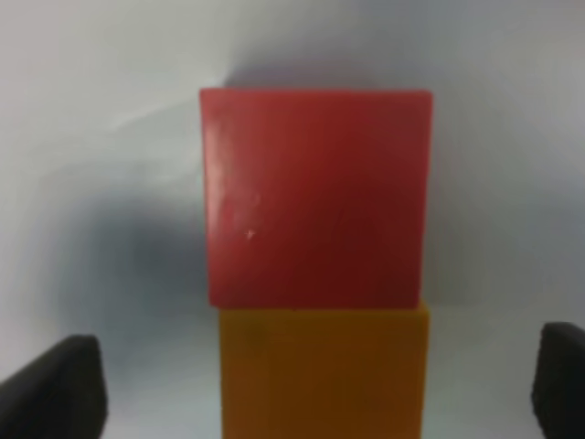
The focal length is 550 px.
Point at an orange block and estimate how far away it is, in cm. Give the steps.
Pixel: (322, 370)
Edges: (221, 377), (425, 371)
Size in the image = sqrt((425 - 221)^2 + (377 - 371)^2) = 204 px
Actual size ≈ 3.7 cm
Distance from the camera = focal length * actual size / size in the image = 550 * 3.7 / 204 = 10.0 cm
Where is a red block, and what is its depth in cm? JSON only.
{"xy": [315, 196], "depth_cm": 9.2}
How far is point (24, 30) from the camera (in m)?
0.119
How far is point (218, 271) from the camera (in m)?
0.094
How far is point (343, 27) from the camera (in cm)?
12.2
